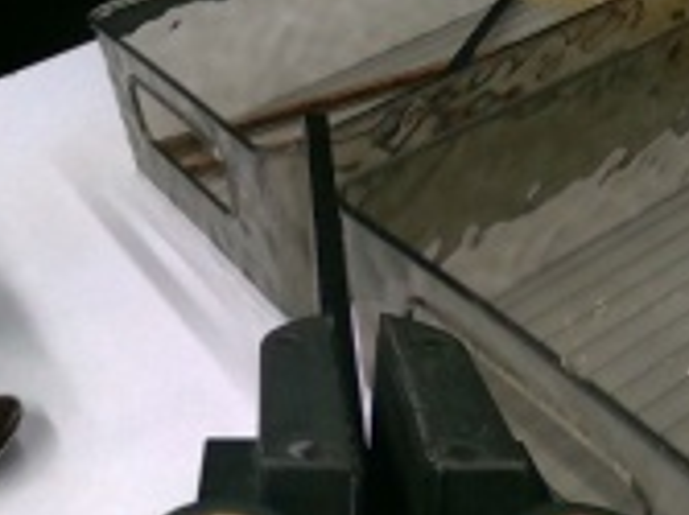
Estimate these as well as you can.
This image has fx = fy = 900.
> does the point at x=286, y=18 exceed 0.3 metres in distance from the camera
Yes
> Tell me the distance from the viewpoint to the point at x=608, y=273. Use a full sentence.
The point at x=608, y=273 appears at a camera distance of 0.332 metres.
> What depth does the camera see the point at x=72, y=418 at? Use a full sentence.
The range from the camera to the point at x=72, y=418 is 0.305 metres.
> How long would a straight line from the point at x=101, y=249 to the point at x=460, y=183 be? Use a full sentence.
The segment joining the point at x=101, y=249 and the point at x=460, y=183 has a length of 0.168 metres.
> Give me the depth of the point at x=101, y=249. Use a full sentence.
From the lens, the point at x=101, y=249 is about 0.379 metres away.
